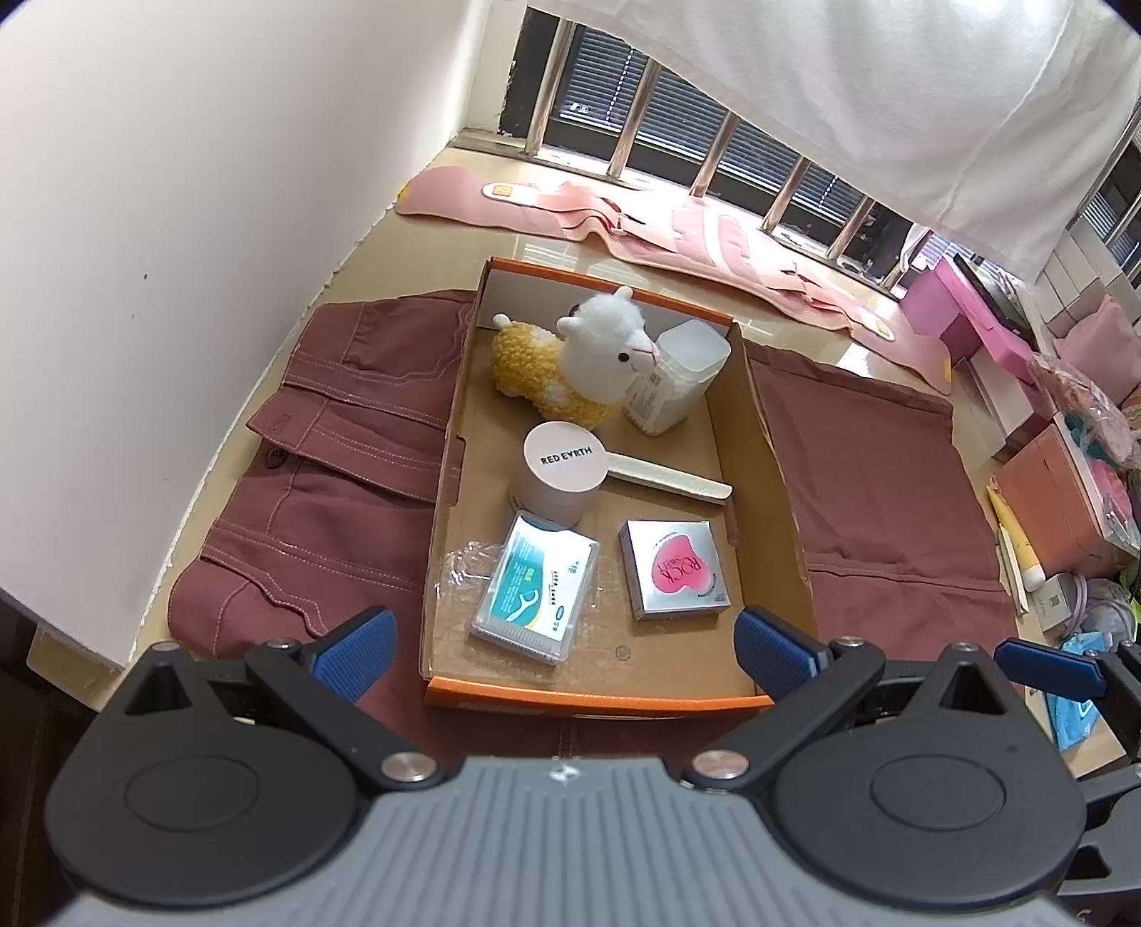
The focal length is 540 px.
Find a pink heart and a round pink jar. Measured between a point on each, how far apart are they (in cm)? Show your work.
Pink heart: at (674, 571), depth ≈ 34.6 cm
Round pink jar: at (560, 471), depth ≈ 32.4 cm
Gap in the image plane ≈ 10.0 cm
Depth gap = 34.6 − 32.4 = 2.2 cm
Distance = √(gap in the image plane² + depth gap²) = √(10.0² + 2.2²) = 10.2 cm
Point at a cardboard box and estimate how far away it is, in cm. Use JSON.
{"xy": [774, 493], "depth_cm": 35.6}
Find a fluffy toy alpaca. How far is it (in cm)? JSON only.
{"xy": [571, 357], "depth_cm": 34.3}
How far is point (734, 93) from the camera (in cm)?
53.4
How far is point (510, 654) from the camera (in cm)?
30.2
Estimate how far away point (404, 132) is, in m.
0.50
